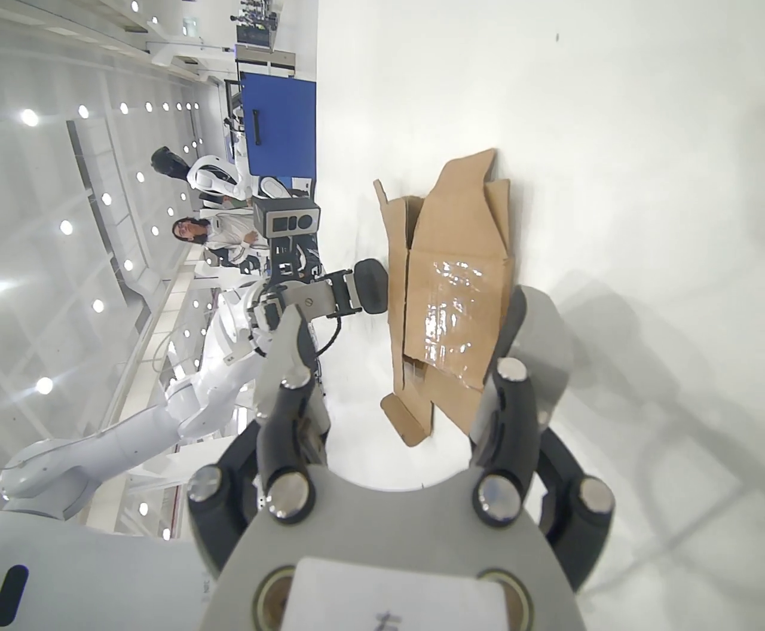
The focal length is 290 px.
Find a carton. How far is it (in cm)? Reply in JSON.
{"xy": [450, 250], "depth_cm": 16.8}
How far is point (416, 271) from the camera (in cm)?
20.0
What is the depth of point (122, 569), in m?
0.344
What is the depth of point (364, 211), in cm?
33.9
